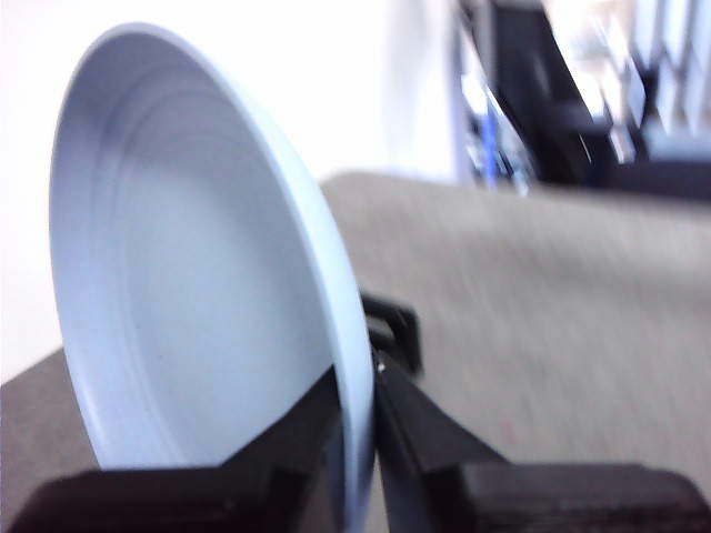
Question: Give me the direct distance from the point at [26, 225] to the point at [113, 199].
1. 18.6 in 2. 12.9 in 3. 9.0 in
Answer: 1

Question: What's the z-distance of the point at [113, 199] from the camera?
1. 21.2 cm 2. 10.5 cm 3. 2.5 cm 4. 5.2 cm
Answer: 1

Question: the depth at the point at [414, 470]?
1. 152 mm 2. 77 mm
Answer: 2

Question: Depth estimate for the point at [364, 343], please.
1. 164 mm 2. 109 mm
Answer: 2

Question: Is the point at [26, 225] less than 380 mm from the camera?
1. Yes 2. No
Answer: 2

